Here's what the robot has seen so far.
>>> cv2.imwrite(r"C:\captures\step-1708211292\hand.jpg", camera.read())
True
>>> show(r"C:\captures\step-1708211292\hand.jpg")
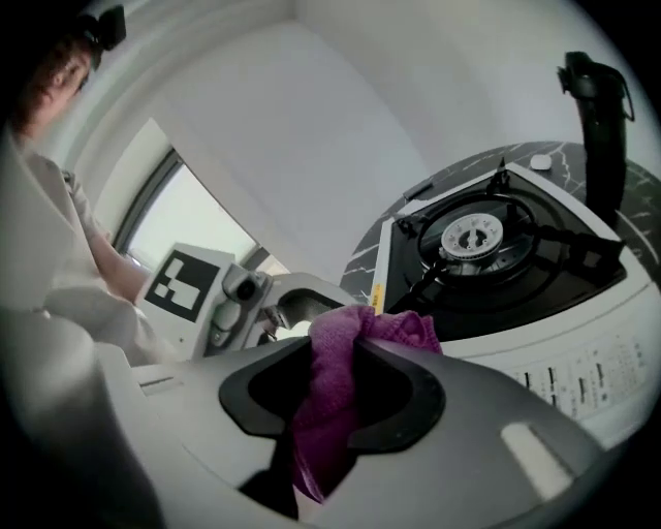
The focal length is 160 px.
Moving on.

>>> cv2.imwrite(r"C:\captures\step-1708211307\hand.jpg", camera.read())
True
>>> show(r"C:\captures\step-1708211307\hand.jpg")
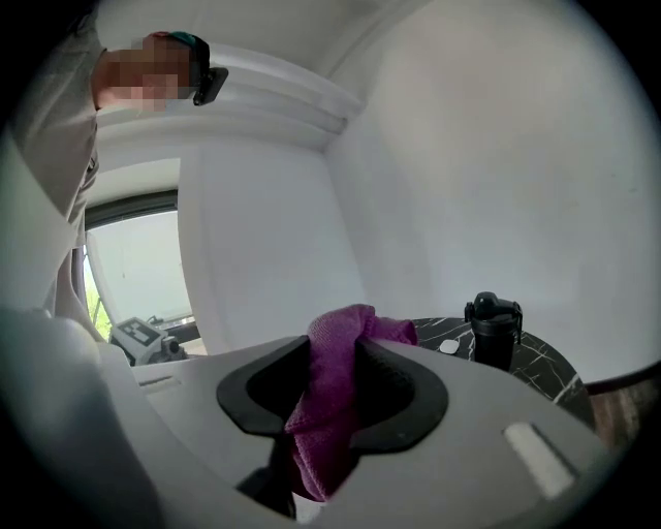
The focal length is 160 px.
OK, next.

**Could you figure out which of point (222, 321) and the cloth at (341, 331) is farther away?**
point (222, 321)

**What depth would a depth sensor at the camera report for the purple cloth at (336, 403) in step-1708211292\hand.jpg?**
around 7.0 cm

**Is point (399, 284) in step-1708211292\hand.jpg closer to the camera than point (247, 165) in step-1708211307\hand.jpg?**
yes

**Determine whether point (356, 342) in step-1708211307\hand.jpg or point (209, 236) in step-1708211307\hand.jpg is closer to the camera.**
point (356, 342) in step-1708211307\hand.jpg

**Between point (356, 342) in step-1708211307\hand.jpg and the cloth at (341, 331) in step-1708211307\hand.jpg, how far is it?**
around 1.3 cm

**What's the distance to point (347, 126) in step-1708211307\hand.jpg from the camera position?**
around 94.9 cm

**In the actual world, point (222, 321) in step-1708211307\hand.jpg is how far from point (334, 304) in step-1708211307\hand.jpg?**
around 62.6 cm

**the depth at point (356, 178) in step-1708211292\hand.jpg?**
around 70.5 cm

